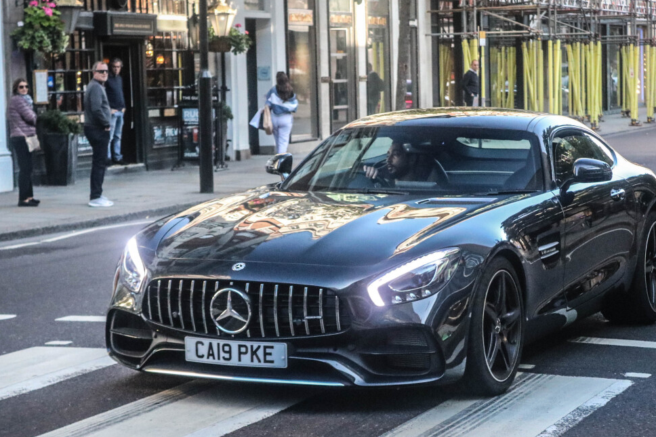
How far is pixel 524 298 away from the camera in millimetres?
6625

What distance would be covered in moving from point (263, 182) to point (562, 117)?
1343 cm

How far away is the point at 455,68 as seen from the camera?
39.2 meters

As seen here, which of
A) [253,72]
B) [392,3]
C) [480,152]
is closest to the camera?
[480,152]

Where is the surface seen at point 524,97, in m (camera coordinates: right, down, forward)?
(6.29, -3.88, 41.35)

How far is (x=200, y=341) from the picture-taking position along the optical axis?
599 cm

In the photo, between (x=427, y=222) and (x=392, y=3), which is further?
(x=392, y=3)

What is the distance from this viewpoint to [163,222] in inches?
269

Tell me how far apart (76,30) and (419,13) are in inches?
623

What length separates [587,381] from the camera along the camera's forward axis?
6591 mm

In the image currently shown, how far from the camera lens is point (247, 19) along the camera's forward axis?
92.2 ft

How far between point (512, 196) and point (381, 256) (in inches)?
51.8

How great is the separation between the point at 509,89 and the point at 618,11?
5.70 metres

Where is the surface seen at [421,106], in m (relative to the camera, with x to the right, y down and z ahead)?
(2.69, -3.20, 37.11)

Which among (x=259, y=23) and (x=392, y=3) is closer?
(x=259, y=23)

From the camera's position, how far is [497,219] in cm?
645

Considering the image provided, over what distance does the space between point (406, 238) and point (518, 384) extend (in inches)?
41.9

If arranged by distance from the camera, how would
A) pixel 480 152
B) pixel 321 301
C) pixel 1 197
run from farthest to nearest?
pixel 1 197, pixel 480 152, pixel 321 301

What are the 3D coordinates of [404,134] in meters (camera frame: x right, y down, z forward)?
(0.44, -0.48, 7.36)

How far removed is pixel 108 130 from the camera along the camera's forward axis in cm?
1800

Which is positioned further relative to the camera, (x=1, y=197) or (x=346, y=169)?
(x=1, y=197)

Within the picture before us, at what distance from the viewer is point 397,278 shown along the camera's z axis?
583 centimetres

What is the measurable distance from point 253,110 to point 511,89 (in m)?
13.5
